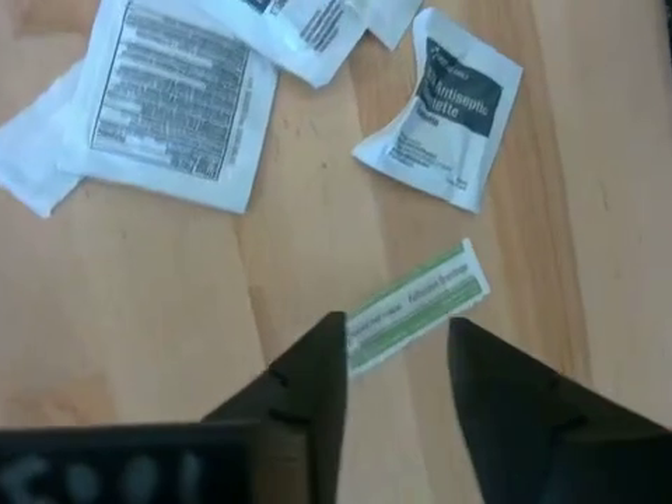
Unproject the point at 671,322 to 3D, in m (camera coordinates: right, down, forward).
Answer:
(0.144, 0.030, 0.185)

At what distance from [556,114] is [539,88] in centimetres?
1.2

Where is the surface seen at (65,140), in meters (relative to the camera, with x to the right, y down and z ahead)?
(-0.073, -0.030, 0.125)

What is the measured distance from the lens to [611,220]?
0.571 feet

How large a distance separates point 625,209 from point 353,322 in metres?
0.12

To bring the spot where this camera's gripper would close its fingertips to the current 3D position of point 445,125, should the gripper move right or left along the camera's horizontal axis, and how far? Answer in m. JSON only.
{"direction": "right", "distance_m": 0.021}

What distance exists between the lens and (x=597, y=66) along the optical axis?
169mm

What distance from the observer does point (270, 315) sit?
14.2 centimetres

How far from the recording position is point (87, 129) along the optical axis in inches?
4.98

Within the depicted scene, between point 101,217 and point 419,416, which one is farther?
point 419,416

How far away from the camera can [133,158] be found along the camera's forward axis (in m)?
0.13

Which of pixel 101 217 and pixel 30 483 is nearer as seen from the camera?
pixel 30 483

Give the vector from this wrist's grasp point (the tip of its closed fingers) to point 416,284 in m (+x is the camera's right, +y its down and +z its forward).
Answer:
(0.011, -0.009, 0.045)

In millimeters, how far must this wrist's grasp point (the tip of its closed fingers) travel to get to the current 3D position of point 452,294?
55

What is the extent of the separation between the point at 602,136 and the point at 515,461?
0.15m

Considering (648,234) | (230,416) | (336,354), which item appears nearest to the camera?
(230,416)

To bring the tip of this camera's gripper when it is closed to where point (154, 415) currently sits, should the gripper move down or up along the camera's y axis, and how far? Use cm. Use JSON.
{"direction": "down", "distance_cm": 2.8}

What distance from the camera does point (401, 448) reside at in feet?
0.51

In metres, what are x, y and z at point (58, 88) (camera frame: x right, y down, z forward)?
(-0.074, -0.044, 0.125)

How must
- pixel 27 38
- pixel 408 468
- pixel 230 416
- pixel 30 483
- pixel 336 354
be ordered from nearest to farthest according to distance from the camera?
pixel 30 483
pixel 230 416
pixel 336 354
pixel 27 38
pixel 408 468

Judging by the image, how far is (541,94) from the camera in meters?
0.16

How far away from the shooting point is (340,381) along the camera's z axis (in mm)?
85

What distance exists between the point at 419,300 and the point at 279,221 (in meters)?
0.05

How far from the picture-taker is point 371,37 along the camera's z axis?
0.476 feet

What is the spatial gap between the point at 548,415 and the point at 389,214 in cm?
9.6

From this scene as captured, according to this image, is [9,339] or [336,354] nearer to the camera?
[336,354]

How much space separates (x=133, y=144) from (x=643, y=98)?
0.19m
